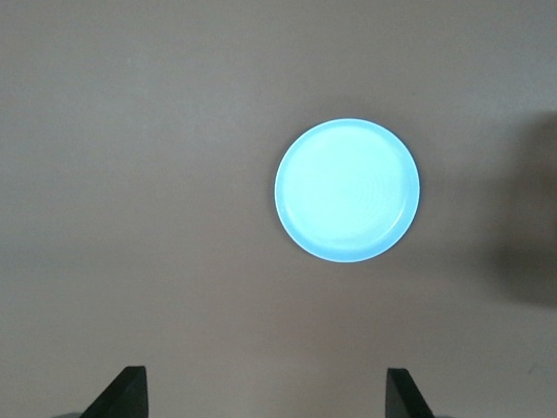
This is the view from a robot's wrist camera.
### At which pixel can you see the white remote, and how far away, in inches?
This photo doesn't show any white remote.

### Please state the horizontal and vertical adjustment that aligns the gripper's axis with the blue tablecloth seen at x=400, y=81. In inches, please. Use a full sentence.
This image doesn't seem to have a blue tablecloth in it.

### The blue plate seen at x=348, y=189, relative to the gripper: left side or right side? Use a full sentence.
The blue plate seen at x=348, y=189 lies to the gripper's right.

